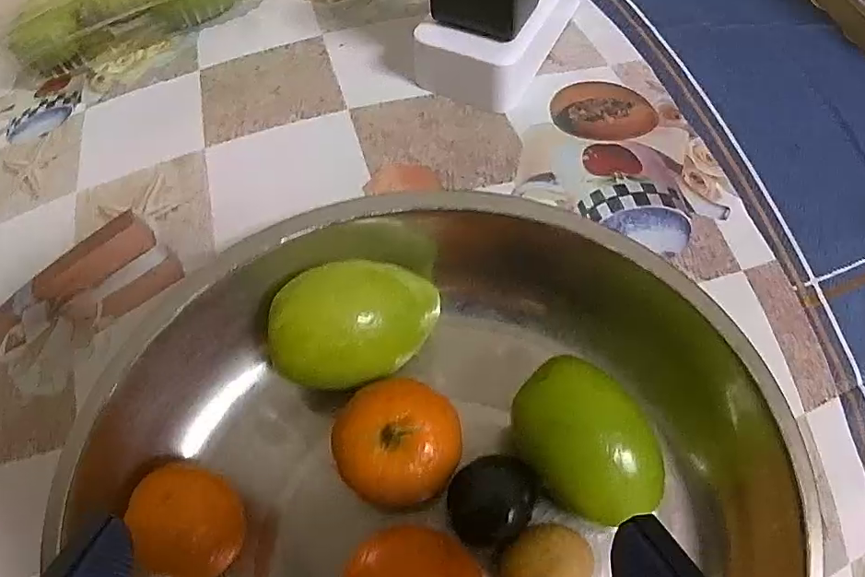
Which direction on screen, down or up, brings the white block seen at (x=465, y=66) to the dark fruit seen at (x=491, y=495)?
Down.

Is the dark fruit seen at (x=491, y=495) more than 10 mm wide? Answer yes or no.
Yes.

